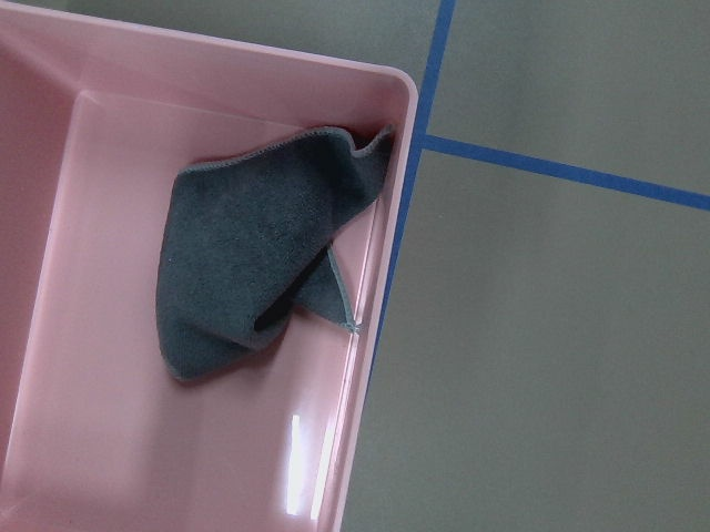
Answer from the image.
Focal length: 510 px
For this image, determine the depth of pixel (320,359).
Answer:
35.5cm
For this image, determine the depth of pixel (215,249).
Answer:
32.2cm
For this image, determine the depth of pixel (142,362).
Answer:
35.6cm
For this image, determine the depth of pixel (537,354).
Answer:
35.4cm
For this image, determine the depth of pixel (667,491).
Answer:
35.1cm
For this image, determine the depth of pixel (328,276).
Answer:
34.7cm
